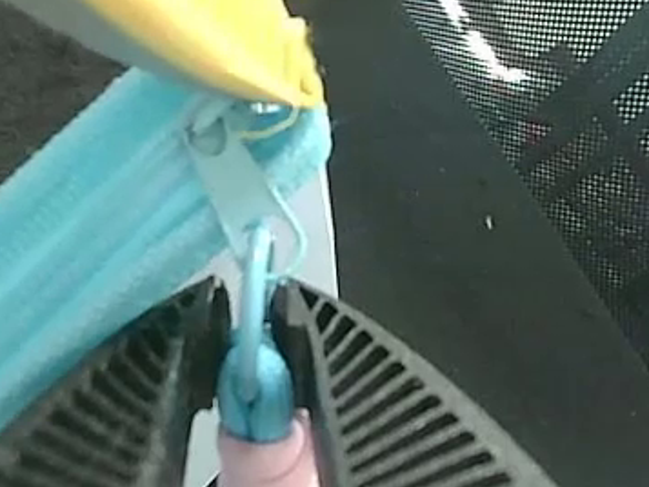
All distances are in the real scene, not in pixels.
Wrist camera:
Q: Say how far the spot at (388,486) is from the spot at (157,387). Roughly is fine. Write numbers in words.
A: Thirty-three millimetres.
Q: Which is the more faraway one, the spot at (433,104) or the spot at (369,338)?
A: The spot at (433,104).
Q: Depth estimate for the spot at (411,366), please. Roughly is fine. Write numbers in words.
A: One hundred seven millimetres.
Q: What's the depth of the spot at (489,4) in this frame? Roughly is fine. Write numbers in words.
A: Five hundred fifty-six millimetres.
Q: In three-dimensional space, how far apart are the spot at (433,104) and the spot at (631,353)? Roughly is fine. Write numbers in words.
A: One hundred eighty-seven millimetres.
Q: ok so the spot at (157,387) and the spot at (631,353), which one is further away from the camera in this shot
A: The spot at (631,353).
